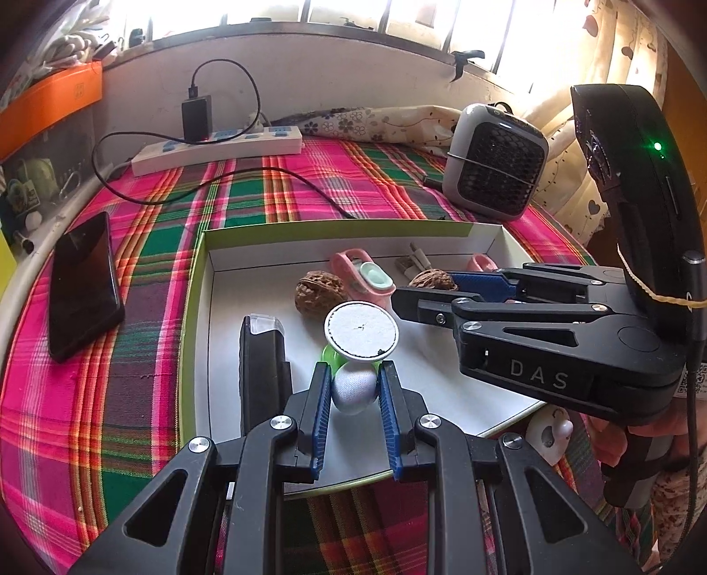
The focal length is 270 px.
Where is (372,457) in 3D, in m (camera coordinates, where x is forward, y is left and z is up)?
(0.113, -0.009, -0.074)

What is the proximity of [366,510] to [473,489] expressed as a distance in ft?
0.24

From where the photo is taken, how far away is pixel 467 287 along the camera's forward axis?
0.509ft

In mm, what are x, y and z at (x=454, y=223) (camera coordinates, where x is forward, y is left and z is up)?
(197, -79, 60)

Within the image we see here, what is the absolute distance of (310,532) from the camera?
0.281 ft

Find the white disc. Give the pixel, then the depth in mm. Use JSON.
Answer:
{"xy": [362, 331], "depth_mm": 118}

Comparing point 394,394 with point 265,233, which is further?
point 265,233

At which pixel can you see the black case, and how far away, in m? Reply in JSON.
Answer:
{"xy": [264, 376], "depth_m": 0.106}

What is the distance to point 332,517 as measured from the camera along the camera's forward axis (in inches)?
3.63

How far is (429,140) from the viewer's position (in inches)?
16.39

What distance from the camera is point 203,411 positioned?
4.09 inches

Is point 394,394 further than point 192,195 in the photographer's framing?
No

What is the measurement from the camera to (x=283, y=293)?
0.552ft

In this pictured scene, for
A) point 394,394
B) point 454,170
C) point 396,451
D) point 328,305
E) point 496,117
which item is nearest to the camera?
point 396,451

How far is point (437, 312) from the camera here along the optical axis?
4.78 inches

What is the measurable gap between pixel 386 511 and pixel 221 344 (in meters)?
0.12

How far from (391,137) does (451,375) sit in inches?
16.30

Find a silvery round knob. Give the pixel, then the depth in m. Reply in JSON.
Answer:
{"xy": [353, 391], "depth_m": 0.105}

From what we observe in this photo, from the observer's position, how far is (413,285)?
0.15 m

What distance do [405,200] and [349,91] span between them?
0.947 ft
